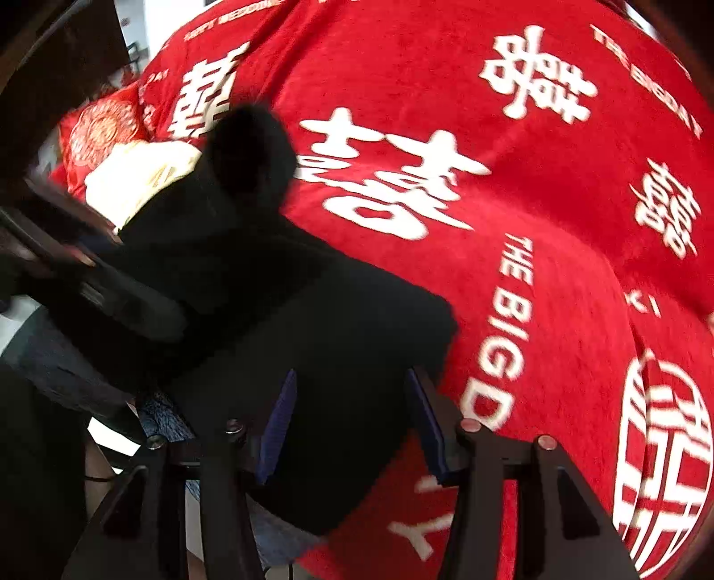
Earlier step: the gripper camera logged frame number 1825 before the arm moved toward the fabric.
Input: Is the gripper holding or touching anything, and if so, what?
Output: The gripper's jaws are open around a piece of black fabric, though it isn't clear whether they are touching it.
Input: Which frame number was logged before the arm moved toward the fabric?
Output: Frame 1825
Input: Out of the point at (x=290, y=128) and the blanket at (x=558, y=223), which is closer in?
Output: The blanket at (x=558, y=223)
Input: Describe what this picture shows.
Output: Two black gripper jaws reach toward a piece of black fabric in front of a large red cloth with white characters and English words, with a pale cloth and a red patterned cushion behind.
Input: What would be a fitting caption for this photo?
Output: A robot gripper's view of dark fabric over red cloth printed with white characters and lettering.
